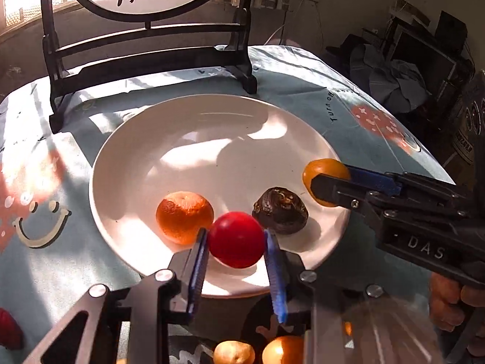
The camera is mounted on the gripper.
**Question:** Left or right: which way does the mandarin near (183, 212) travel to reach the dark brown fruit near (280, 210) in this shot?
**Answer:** right

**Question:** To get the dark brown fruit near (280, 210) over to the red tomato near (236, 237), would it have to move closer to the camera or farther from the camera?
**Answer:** closer

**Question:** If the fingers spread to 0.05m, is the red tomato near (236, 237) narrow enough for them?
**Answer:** Yes

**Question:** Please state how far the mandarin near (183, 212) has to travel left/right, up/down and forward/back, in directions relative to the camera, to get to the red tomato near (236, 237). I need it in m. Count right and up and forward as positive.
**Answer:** (0.037, -0.005, -0.046)

